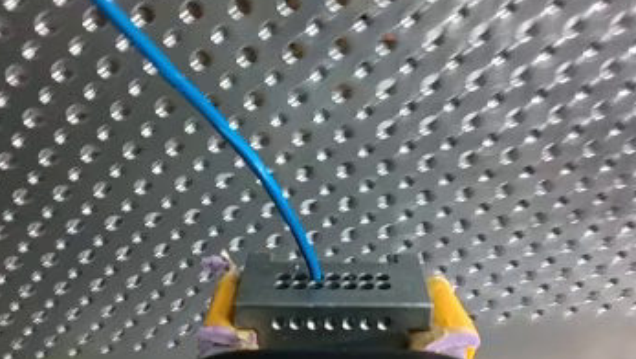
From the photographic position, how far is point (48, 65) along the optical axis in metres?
0.243

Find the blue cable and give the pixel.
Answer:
(213, 119)

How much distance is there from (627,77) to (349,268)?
18.9cm

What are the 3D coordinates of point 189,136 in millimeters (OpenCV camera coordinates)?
(-60, -20, 261)

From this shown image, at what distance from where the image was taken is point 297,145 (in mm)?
265

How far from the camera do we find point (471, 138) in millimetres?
265

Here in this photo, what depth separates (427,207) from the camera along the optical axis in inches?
11.24

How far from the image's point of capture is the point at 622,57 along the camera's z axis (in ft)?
0.809

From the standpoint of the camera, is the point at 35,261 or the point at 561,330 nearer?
the point at 35,261

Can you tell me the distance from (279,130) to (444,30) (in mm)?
86

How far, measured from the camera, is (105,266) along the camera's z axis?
0.300 m

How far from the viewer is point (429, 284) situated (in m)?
0.137

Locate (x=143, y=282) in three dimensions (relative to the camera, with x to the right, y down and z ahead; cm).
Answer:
(-9.7, 5.8, 30.7)

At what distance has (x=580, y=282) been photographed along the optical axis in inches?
12.54

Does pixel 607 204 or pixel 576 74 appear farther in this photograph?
pixel 607 204

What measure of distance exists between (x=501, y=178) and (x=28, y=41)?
22.5 centimetres

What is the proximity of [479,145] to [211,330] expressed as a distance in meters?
0.185

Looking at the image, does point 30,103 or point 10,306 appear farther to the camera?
point 10,306

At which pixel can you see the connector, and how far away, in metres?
(334, 304), 0.122 metres
